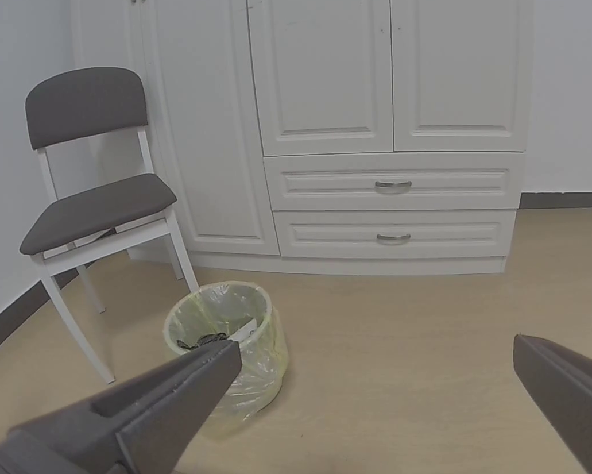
**Question:** What's the as-the-crow-flies distance from the spot at pixel x=521, y=395 to the spot at pixel x=355, y=399 (meters)? Leave out the unit.
**Answer:** 0.386

**Question:** Of the spot at pixel x=436, y=350 and the spot at pixel x=365, y=422, which sits deeper in the scene?
**Answer:** spot at pixel x=436, y=350

**Question:** depth from camera for the spot at pixel x=355, y=399
I need it in meters. Leave out the unit.
**Answer:** 0.649

